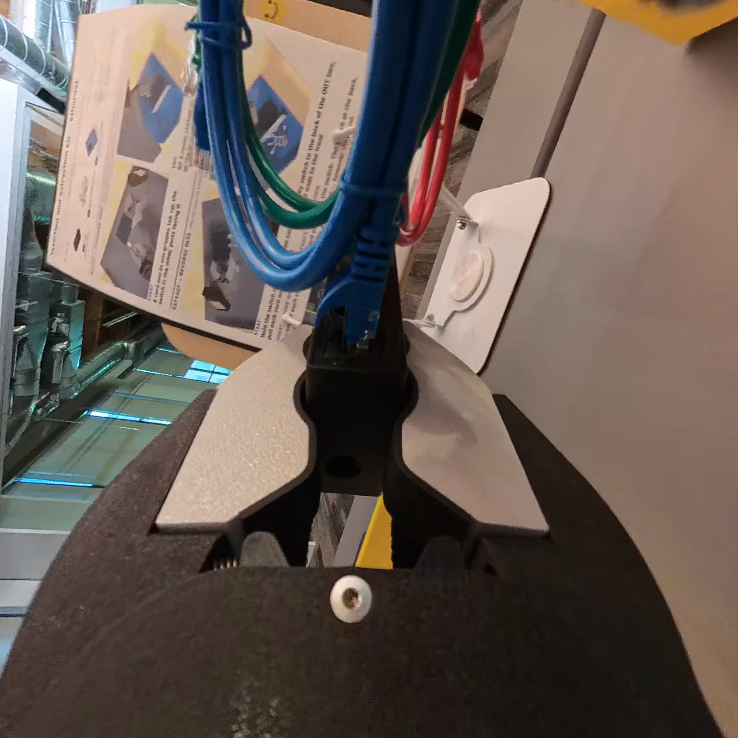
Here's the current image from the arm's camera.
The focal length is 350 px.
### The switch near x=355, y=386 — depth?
0.086 m

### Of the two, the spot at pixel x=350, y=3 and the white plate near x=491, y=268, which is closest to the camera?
the white plate near x=491, y=268

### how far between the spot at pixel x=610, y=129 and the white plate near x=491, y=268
0.154 m

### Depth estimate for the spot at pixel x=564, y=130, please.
0.350 m

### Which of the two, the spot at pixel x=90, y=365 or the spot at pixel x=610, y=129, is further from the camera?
the spot at pixel x=90, y=365

